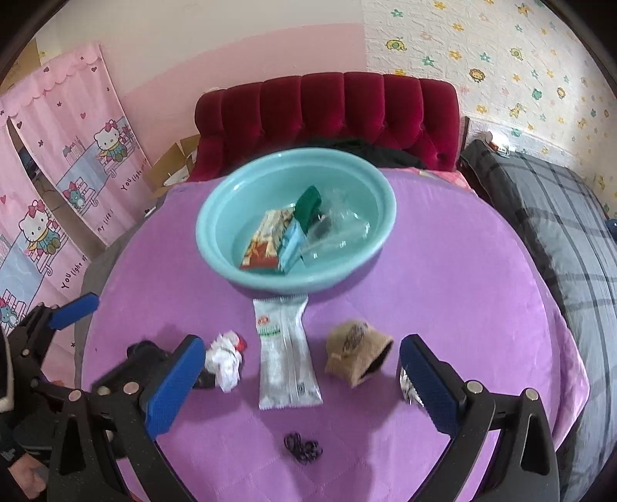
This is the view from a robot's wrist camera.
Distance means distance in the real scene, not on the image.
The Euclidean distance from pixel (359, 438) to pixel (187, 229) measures 41.6 centimeters.
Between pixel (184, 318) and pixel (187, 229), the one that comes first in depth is pixel (184, 318).
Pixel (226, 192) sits 34.4 centimeters from the camera.
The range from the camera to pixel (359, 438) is 19.2 centimeters.
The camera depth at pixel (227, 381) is 22.4 centimeters.
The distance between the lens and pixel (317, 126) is 84.4 centimeters.
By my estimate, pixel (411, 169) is 45.1 centimeters from the camera.
